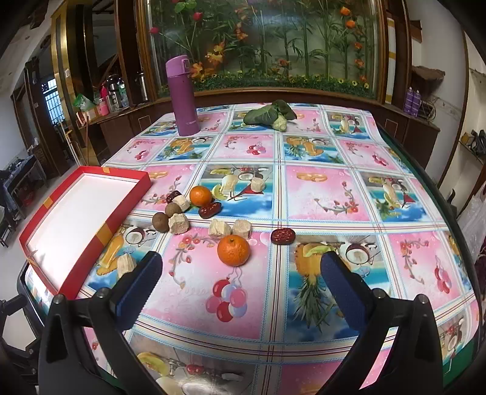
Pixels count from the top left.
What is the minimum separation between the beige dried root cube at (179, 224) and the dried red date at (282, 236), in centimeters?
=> 10.0cm
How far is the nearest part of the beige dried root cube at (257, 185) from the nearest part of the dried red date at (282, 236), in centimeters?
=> 8.4cm
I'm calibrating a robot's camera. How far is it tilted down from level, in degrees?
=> 41°
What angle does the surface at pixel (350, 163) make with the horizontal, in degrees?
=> 0°
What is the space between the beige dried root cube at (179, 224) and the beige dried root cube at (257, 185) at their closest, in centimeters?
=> 10.4cm
